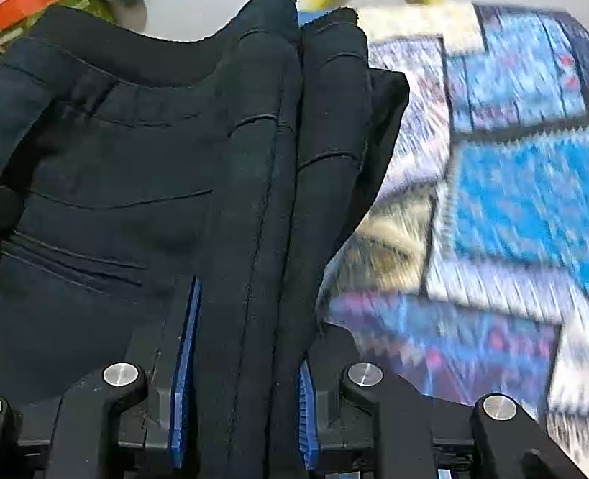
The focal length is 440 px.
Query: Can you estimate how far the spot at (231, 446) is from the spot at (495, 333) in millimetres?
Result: 281
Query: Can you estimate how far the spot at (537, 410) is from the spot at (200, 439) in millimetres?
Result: 306
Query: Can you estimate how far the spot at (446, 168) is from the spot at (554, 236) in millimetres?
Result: 151
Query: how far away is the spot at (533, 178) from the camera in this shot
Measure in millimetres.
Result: 423
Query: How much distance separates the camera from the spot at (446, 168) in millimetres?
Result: 459
